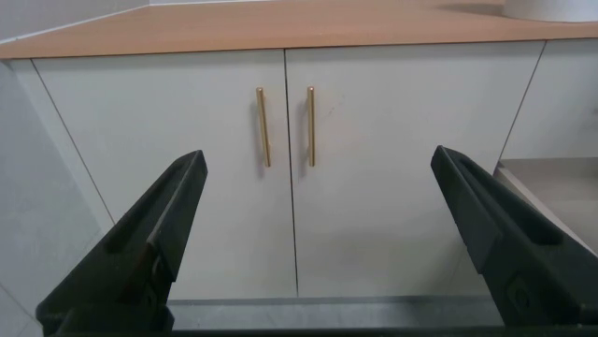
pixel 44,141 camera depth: 53.6 centimetres
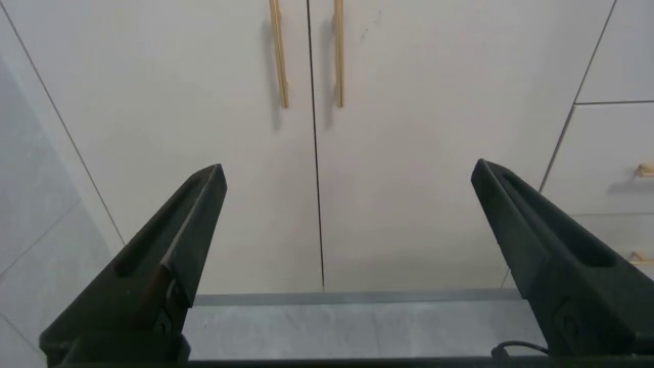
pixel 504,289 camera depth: 79.4 centimetres
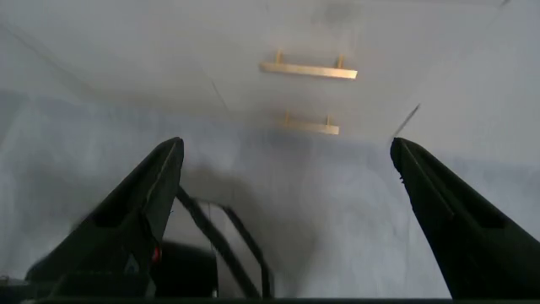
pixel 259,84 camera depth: 48.4 centimetres
